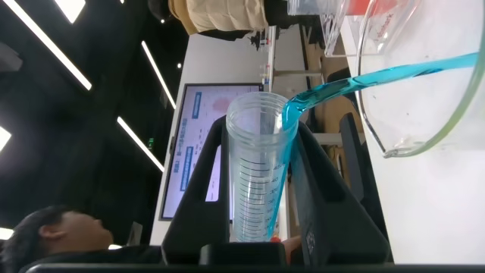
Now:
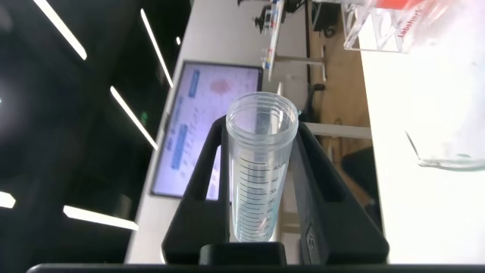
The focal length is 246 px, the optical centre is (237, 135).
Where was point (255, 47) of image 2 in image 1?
[253, 65]
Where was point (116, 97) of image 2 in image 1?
[122, 124]
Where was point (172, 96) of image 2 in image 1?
[176, 119]
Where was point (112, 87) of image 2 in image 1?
[118, 116]
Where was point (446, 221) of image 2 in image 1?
[441, 214]
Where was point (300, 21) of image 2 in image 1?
[295, 36]
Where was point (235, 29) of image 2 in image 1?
[232, 49]
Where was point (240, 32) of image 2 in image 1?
[238, 51]
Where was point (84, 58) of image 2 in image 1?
[89, 89]
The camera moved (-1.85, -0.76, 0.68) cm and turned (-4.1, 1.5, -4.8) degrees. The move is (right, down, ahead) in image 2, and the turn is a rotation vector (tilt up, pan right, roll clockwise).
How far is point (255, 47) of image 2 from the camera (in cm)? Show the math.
Match in image 1: (253, 65)
Lens distortion: small
Corrected for the turn = (253, 65) rotated by (4.1, -1.5, 4.8) degrees = (254, 47)
Parallax in x = 254 - 255 = -1 px, too small to triangulate
Depth by eye ~ 373.3 cm
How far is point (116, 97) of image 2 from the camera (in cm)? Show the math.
Match in image 1: (122, 124)
Lens distortion: small
Corrected for the turn = (122, 124) rotated by (4.1, -1.5, 4.8) degrees = (115, 96)
Parallax in x = 115 - 116 = -1 px, too small to triangulate
Depth by eye ~ 390.0 cm
